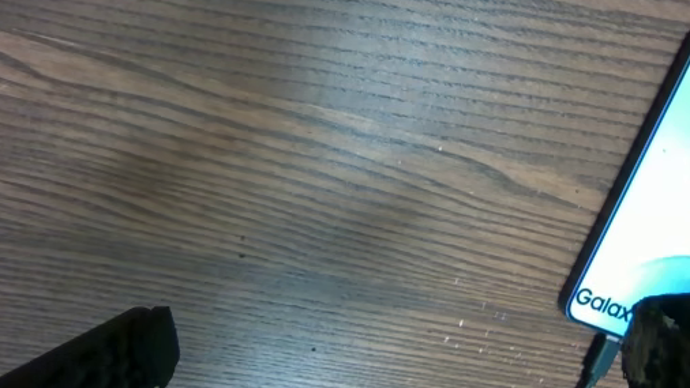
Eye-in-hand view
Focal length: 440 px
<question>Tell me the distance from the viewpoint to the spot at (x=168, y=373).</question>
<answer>The spot at (x=168, y=373) is at a depth of 97 millimeters.</answer>
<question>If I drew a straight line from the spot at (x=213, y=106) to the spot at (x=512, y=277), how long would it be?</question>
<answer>Between the spot at (x=213, y=106) and the spot at (x=512, y=277), the distance is 160 millimeters.</answer>
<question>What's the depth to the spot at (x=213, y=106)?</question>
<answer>The distance from the camera to the spot at (x=213, y=106) is 184 millimeters.</answer>
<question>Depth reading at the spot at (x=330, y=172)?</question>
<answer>The spot at (x=330, y=172) is at a depth of 195 millimeters.</answer>
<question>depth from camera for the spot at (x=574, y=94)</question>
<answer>As far as I can tell, the spot at (x=574, y=94) is 199 millimeters from the camera.</answer>
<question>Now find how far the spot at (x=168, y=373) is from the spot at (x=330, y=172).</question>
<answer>Going straight from the spot at (x=330, y=172) to the spot at (x=168, y=373) covers 113 millimeters.</answer>
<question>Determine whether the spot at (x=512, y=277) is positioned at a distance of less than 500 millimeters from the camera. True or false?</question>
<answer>True.</answer>
